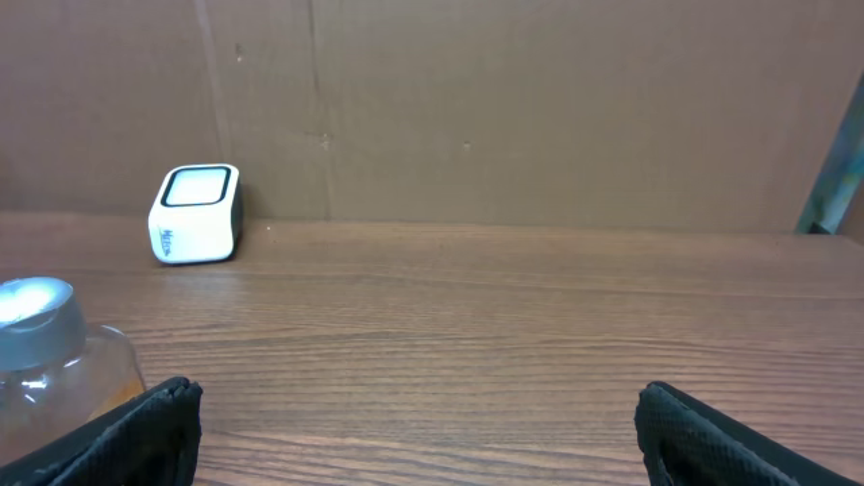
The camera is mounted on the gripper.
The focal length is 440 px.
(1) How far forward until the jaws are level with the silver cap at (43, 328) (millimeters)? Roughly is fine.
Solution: 64
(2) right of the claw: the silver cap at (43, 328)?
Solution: no
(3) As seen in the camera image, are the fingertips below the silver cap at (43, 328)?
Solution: yes
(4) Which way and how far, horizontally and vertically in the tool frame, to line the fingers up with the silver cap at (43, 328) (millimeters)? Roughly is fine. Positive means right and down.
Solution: -147, 28
